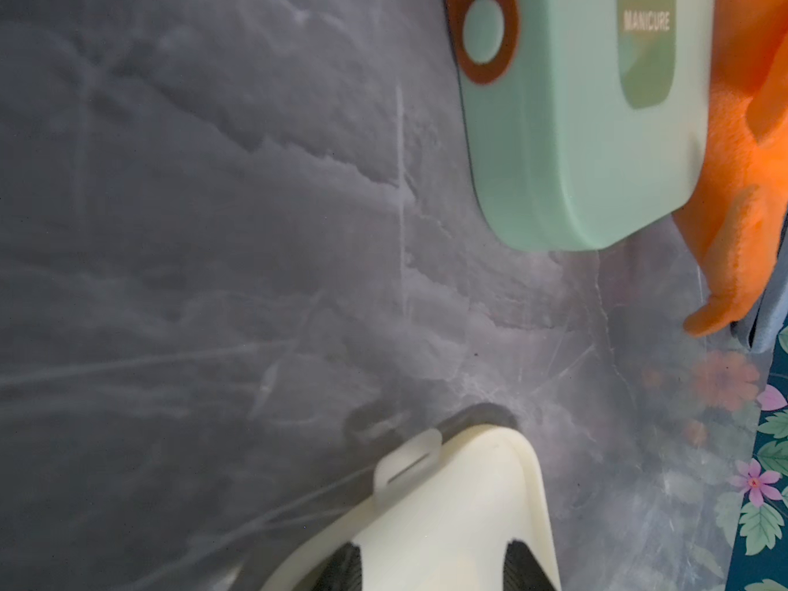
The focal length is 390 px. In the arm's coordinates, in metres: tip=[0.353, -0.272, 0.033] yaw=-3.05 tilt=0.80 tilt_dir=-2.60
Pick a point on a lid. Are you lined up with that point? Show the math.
Lid: pixel (466, 491)
Spot straight below the gripper: (399, 529)
Gap right in the image: about 0.026 m
Gap up in the image: about 0.001 m
Image right, in the arm's axes = (cos(yaw), sin(yaw)) = (cos(-3.05), sin(-3.05)) = (-0.996, -0.091)
Image up, in the arm's axes = (-sin(yaw), cos(yaw)) = (0.091, -0.996)
Move = gap right * image right + gap up * image up = 0.026 * (-0.996, -0.091) + 0.001 * (0.091, -0.996) = (-0.026, -0.003) m
Goal = tip + move = (0.353, -0.272) + (-0.026, -0.003) = (0.327, -0.275) m
Length of the move = sqrt((-0.026)^2 + (-0.003)^2) = 0.026 m
Lined up (within 0.02 m)? 0.026 >= 0.02, so no
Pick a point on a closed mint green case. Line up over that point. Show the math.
Closed mint green case: pixel (580, 125)
Spot straight below the gripper: (399, 529)
Gap right in the image: about 0.036 m
Gap up in the image: about 0.098 m
Image right, in the arm's axes = (cos(yaw), sin(yaw)) = (cos(-3.05), sin(-3.05)) = (-0.996, -0.091)
Image up, in the arm's axes = (-sin(yaw), cos(yaw)) = (0.091, -0.996)
Move = gap right * image right + gap up * image up = 0.036 * (-0.996, -0.091) + 0.098 * (0.091, -0.996) = (-0.027, -0.101) m
Goal = tip + move = (0.353, -0.272) + (-0.027, -0.101) = (0.326, -0.373) m
Length of the move = sqrt((-0.027)^2 + (-0.101)^2) = 0.105 m
Lined up already (within 0.02 m)? 0.105 >= 0.02, so no
